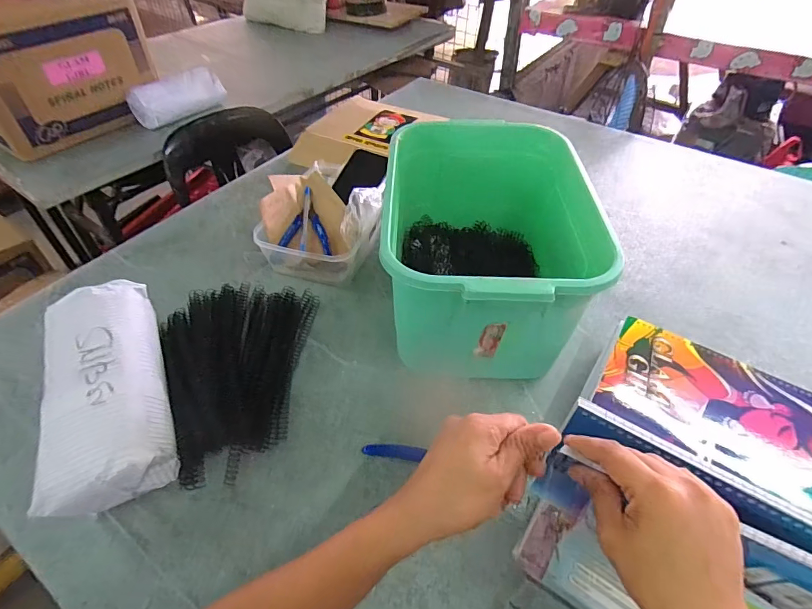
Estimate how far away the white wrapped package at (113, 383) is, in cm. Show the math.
Endpoints: (91, 286), (100, 513)
Physical size ≈ 24.9 cm
Size in the image = √((100 - 91)² + (513 - 286)²) = 227 px
Focal length ≈ 430 px
Depth = focal length · physical size / size in the image = 430 · 24.9 / 227 = 47.2 cm
